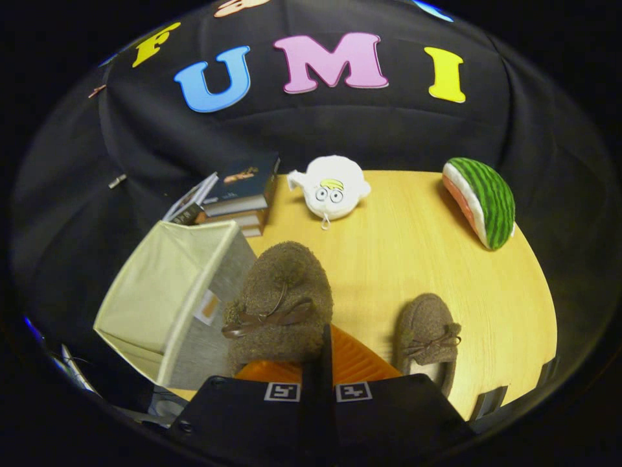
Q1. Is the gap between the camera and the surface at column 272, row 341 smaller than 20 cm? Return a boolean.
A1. True

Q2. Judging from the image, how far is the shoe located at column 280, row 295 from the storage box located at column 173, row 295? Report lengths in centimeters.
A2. 35.2 cm

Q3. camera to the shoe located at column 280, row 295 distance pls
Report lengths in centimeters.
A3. 14.1 cm

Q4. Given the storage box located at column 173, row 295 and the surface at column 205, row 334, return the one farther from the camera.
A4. The storage box located at column 173, row 295

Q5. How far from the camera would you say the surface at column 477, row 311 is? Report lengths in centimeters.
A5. 26.2 cm

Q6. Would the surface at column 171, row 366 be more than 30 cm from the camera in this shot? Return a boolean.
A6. False

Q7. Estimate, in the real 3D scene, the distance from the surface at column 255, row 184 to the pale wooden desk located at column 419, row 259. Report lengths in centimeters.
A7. 40.6 cm

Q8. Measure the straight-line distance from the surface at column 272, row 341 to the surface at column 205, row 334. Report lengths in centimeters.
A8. 15.8 cm

